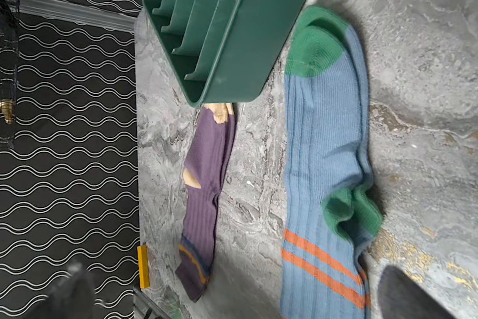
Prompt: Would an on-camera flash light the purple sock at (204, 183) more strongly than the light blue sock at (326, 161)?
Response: No.

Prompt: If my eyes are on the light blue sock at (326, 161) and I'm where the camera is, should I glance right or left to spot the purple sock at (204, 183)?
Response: Left.

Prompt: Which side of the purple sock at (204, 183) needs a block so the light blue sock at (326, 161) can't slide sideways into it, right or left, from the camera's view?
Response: Right.

